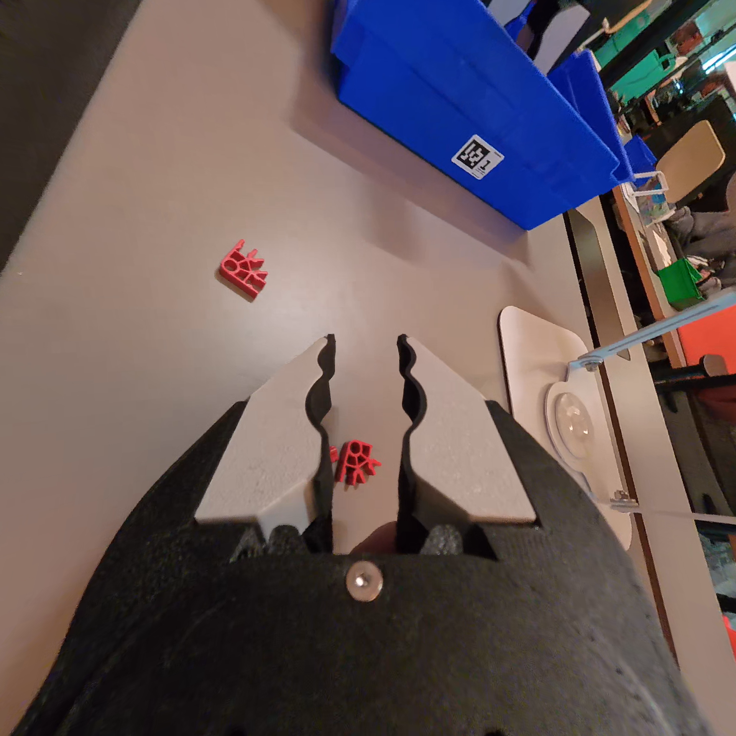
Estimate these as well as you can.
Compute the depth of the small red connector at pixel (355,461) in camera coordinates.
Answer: About 16.9 cm
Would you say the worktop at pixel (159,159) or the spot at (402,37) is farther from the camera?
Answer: The spot at (402,37)
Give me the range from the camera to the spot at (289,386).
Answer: About 9.9 cm
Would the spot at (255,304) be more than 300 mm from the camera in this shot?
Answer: No
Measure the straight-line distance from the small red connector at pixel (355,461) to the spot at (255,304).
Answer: About 10.2 cm
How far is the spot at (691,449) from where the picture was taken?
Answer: About 101.4 cm
